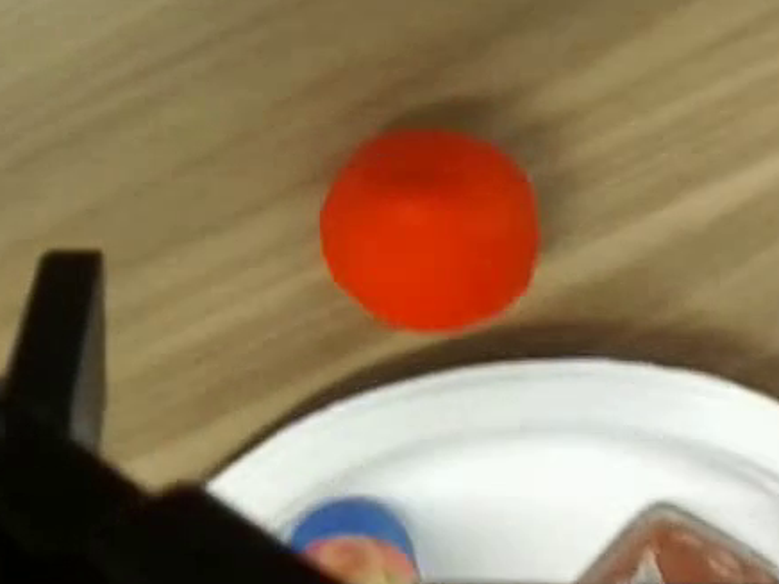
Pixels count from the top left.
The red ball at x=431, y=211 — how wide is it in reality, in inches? 1.7
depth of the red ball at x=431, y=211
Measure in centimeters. 25.1
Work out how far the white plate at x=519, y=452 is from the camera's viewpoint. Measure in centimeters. 31.4
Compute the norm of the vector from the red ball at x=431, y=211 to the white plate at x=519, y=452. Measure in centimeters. 9.4
